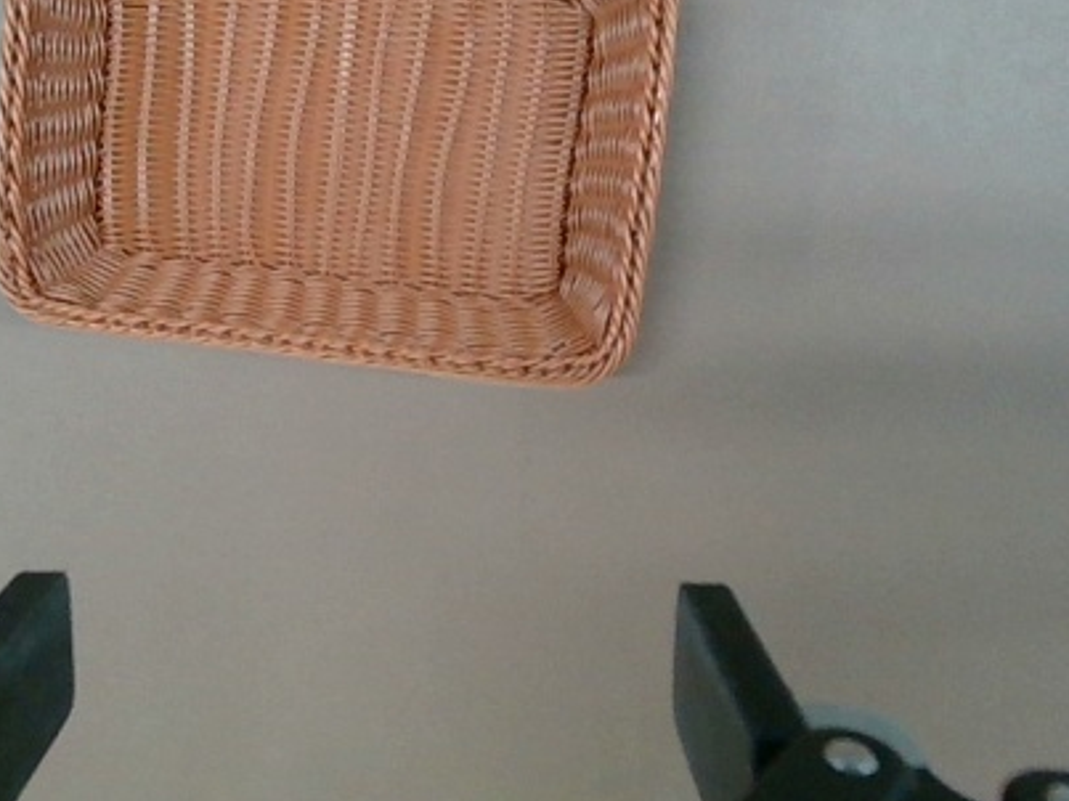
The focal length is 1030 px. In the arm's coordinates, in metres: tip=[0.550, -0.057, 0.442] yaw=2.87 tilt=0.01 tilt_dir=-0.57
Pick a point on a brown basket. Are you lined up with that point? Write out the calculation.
Brown basket: pixel (322, 118)
Spot straight below the gripper: (431, 293)
Error right in the image ~ -0.061 m
Error up in the image ~ 0.102 m
Image right, in the arm's axes = (cos(yaw), sin(yaw)) = (cos(2.87), sin(2.87)) = (-0.963, 0.268)
Image up, in the arm's axes = (-sin(yaw), cos(yaw)) = (-0.268, -0.963)
Move = error right * image right + error up * image up = -0.061 * (-0.963, 0.268) + 0.102 * (-0.268, -0.963) = (0.031, -0.115) m
New position = tip + move = (0.550, -0.057) + (0.031, -0.115) = (0.581, -0.172) m
Length of the move = sqrt(0.031**2 + (-0.115)**2) = 0.119 m
Lined up (within 0.02 m)? 0.119 >= 0.02, so no
